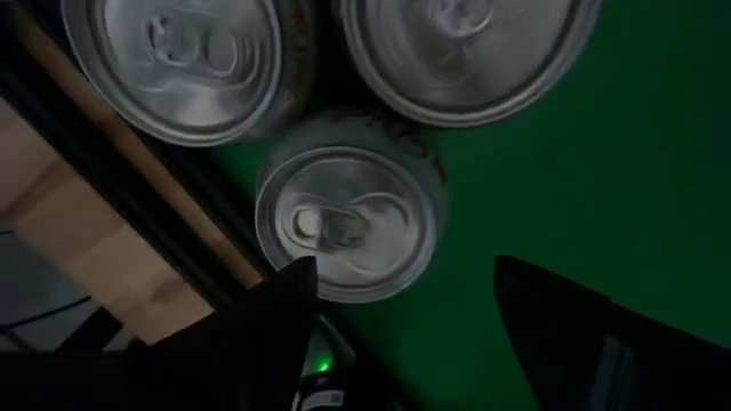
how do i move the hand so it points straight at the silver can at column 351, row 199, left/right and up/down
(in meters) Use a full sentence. Centering the claw on the silver can at column 351, row 199 means moving it 0.015 m left and 0.022 m up.
